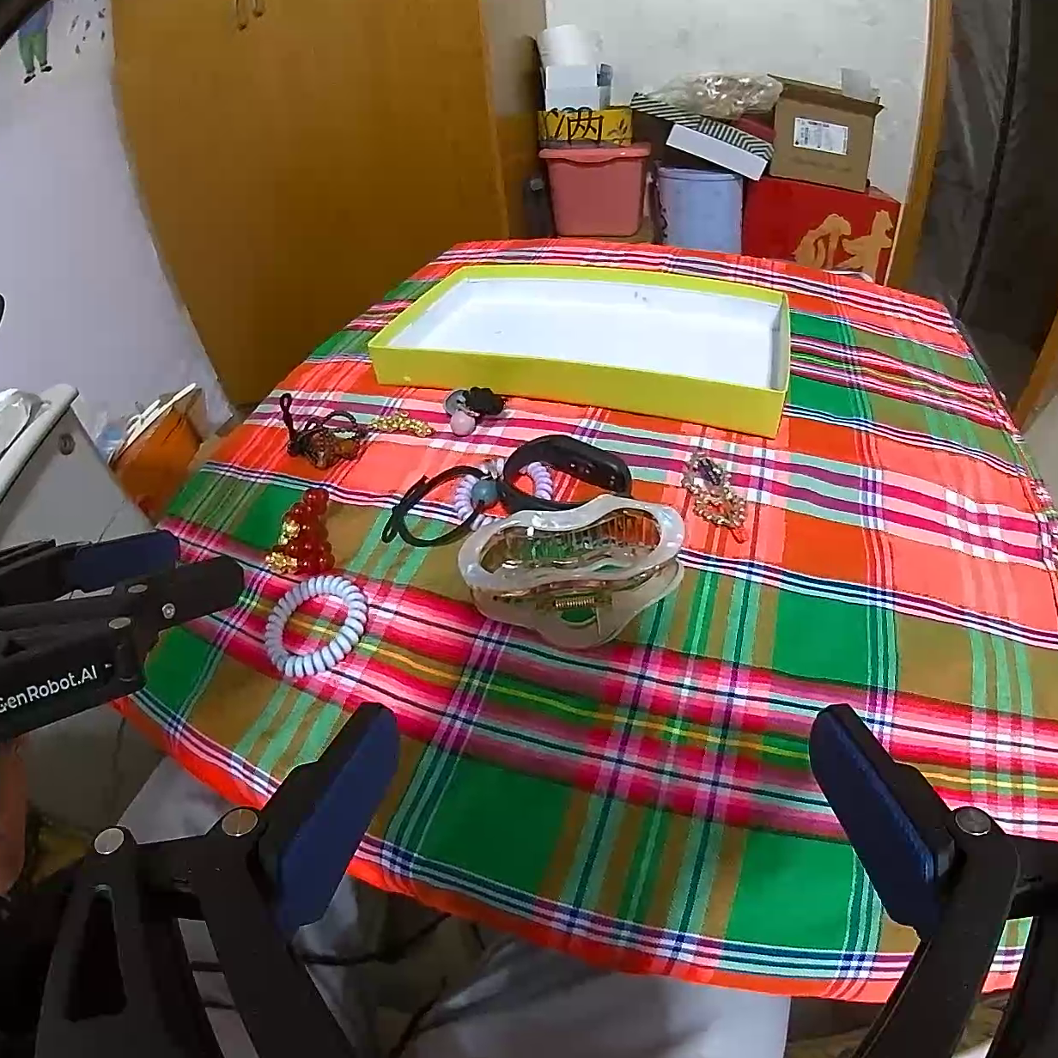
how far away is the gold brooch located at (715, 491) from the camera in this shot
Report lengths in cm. approx. 26.6cm
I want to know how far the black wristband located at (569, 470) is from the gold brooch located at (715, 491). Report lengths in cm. approx. 7.7cm
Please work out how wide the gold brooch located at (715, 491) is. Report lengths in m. approx. 0.038m
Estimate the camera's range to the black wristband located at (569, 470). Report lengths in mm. approx. 273mm
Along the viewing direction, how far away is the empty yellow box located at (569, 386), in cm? approx. 30.4cm
